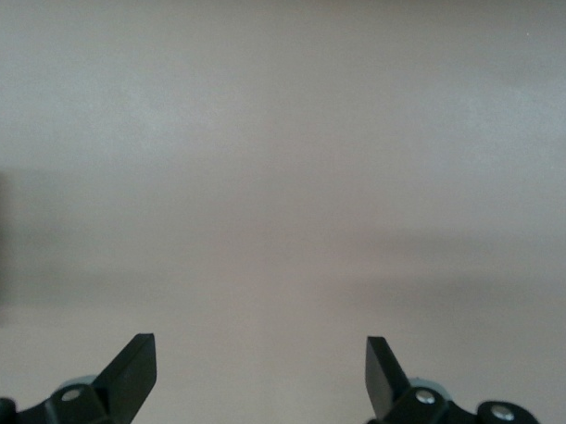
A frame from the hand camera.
**Tell me which of the spot at (106, 243) and the spot at (44, 421) is more distant from the lens.**
spot at (106, 243)

**depth from camera for the spot at (177, 260)
Report lengths in mm. Just the number.**
558

**I want to know how far the spot at (129, 113) is from the camera. Report lengths in mm. Just the number.**
531

**Distance of the spot at (177, 260) relative to the spot at (520, 39) (mm)? Just the number.**
597

**What's the range from the camera to the spot at (520, 39) (mm)? Just the number.**
500

**Camera distance of the spot at (501, 269) (mm)? Just the number.**
544

